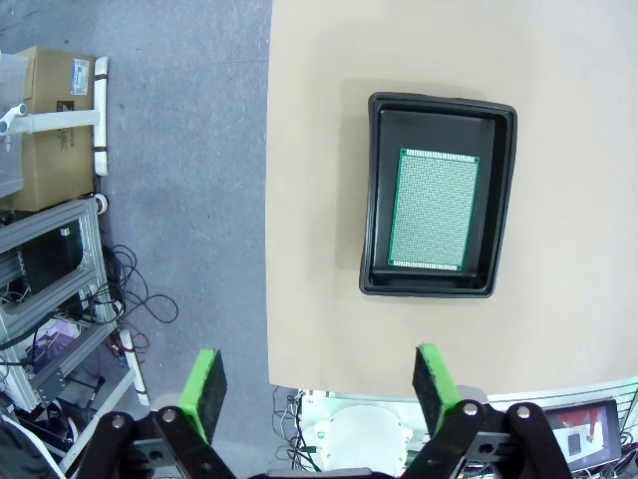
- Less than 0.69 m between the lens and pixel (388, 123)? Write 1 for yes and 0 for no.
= 1
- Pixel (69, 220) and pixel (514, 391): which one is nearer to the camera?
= pixel (514, 391)
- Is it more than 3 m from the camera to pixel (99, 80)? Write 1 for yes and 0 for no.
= 0
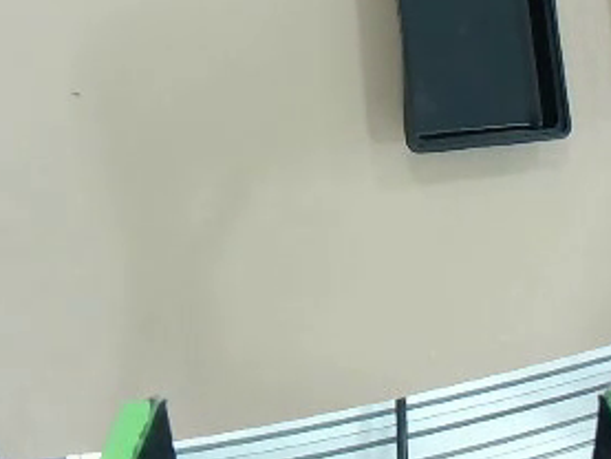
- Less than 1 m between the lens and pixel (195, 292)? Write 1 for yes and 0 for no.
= 1
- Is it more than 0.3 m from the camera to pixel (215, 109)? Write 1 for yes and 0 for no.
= 1
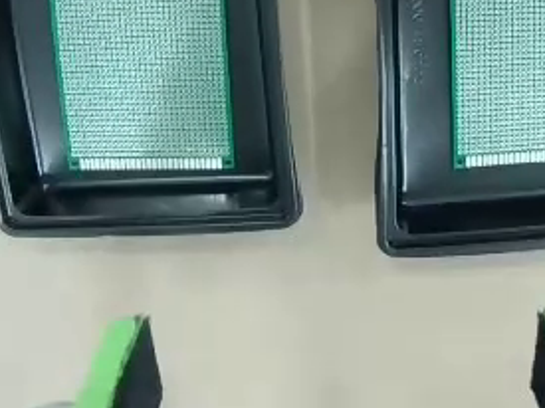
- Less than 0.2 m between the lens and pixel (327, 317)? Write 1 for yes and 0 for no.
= 0
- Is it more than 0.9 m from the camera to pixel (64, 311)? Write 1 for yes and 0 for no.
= 0
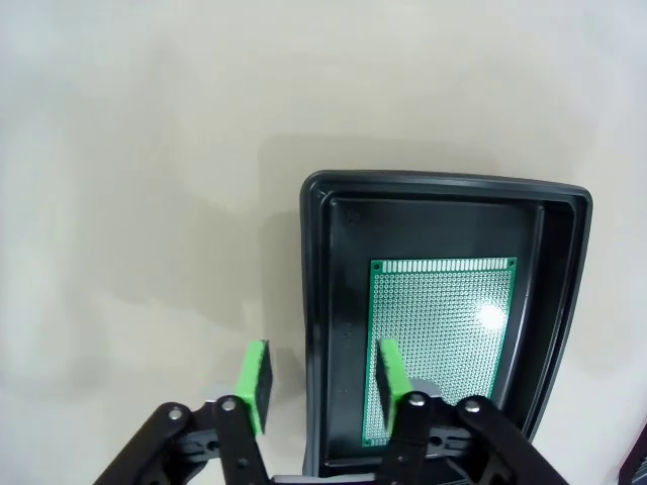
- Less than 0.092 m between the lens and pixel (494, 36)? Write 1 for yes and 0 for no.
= 0
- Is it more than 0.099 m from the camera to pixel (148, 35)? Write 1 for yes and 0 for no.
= 1
